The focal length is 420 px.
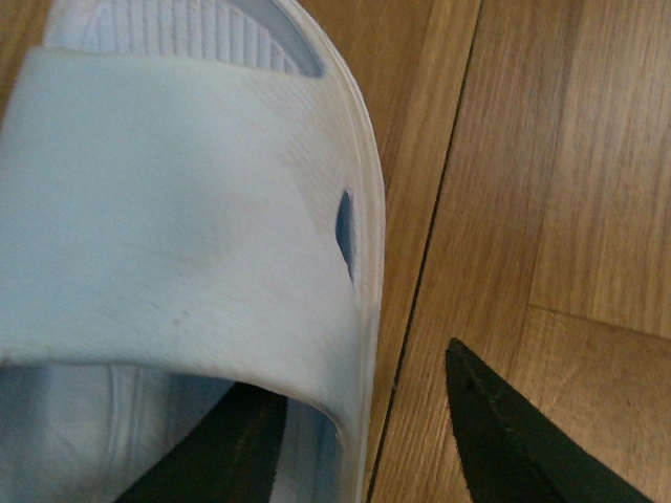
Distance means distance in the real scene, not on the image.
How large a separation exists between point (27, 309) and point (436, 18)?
5.99 inches

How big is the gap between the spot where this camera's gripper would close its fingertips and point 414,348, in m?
0.03

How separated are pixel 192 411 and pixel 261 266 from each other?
0.06m

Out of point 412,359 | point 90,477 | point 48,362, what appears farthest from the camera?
point 412,359

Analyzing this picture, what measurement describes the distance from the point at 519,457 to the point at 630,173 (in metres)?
0.12

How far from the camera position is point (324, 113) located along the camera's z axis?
0.10 metres

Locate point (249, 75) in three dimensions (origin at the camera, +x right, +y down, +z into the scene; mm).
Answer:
(-20, -41, 95)

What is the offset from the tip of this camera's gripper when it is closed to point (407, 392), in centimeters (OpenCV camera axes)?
(1.4, 1.9, 2.6)

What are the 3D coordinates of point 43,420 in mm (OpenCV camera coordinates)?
(-71, 40, 100)

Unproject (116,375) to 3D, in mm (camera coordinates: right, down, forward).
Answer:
(-57, 31, 108)

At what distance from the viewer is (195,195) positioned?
7.7 centimetres

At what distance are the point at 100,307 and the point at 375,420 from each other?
0.286ft

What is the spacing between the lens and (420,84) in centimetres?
14.4

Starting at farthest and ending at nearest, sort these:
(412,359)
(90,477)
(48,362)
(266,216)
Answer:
(412,359) → (90,477) → (266,216) → (48,362)

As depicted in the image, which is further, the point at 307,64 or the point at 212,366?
the point at 307,64

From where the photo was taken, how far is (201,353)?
0.07 metres

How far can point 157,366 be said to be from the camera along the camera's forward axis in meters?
0.06

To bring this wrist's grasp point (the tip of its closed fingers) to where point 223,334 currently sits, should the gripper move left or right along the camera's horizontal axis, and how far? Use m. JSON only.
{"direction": "left", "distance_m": 0.026}

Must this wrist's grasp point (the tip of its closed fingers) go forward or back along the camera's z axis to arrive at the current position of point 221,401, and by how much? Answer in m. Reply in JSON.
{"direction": "back", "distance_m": 0.026}

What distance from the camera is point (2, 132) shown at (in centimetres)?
8.7

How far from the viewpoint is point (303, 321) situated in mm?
77

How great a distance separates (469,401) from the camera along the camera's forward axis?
3.32 inches

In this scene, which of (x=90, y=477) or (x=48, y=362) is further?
(x=90, y=477)

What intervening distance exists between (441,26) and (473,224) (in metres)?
0.07

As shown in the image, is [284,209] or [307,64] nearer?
[284,209]

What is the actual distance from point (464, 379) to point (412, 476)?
54 millimetres

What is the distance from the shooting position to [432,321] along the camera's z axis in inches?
5.12
